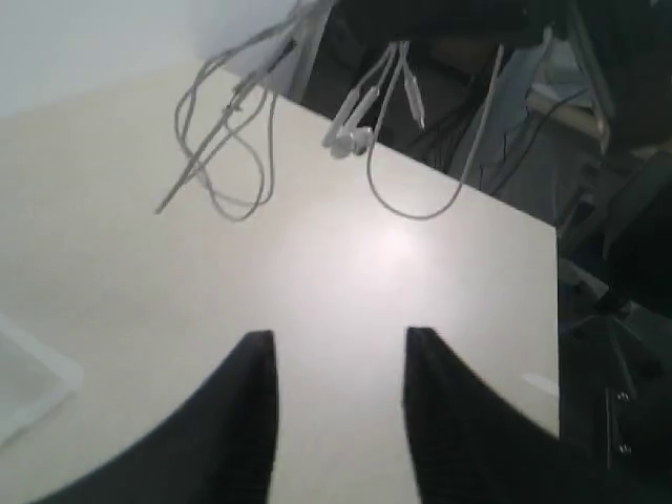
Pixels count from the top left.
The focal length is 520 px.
### Please report the distance between the lens and pixel <100, 310>. Give it in cm.
It's roughly 44 centimetres from the lens.

### Give me the range from the camera to pixel <148, 232>. Give it in cm.
About 54 centimetres from the camera.

### Pixel <34, 193> from pixel <222, 285>, distance? Give it in cm.
About 21 centimetres, straight-line.

